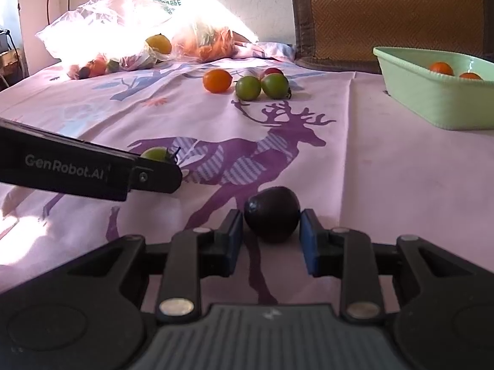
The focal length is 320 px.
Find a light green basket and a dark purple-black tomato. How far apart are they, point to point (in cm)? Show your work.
Light green basket: at (459, 104), depth ≈ 24.4 cm
Dark purple-black tomato: at (272, 214), depth ≈ 13.8 cm
Gap across the image ≈ 18.0 cm
Depth gap = 24.4 - 13.8 = 10.6 cm
Straight-line distance = sqrt(gap across the image^2 + depth gap^2) = sqrt(18.0^2 + 10.6^2) = 20.9 cm
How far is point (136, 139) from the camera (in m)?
0.263
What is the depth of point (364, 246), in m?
0.085
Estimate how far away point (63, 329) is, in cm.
4.2
